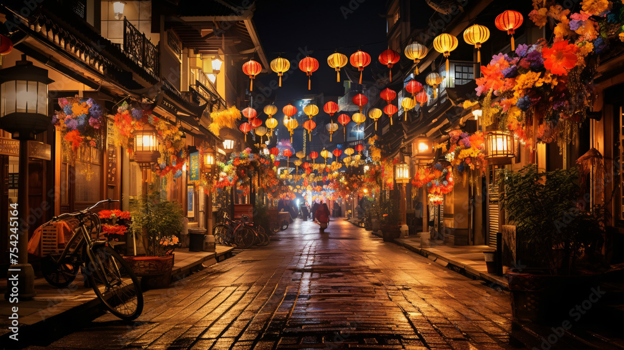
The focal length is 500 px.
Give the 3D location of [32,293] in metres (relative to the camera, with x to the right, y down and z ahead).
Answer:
(-4.35, 1.84, 7.82)

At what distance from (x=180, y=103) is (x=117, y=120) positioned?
6.04 meters

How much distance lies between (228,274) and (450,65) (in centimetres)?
1653

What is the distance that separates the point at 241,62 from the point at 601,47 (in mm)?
31506

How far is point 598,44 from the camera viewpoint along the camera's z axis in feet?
24.2

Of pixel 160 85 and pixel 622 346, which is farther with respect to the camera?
pixel 160 85

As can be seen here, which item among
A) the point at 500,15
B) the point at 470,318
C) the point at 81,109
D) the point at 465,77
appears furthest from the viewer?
the point at 465,77

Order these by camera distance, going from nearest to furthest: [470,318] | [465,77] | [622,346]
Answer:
[622,346]
[470,318]
[465,77]

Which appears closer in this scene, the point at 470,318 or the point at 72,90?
the point at 470,318

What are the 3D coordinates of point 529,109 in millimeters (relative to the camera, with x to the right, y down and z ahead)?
(3570, -1081, 8234)

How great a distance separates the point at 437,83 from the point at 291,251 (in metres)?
9.02

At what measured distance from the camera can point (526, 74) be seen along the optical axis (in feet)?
26.0

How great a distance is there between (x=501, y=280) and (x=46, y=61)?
10.2 metres

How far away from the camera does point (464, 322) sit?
6.98m

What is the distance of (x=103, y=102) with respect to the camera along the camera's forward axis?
39.0ft

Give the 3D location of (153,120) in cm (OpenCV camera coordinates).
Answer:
(-384, -132, 1216)

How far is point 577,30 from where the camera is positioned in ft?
24.4

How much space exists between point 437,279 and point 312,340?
657cm

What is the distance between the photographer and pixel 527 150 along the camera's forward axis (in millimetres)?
12789

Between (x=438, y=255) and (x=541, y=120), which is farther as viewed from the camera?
(x=438, y=255)

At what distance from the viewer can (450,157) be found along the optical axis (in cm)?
1555

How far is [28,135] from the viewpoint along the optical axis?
8117 millimetres

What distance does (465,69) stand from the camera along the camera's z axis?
24500 mm
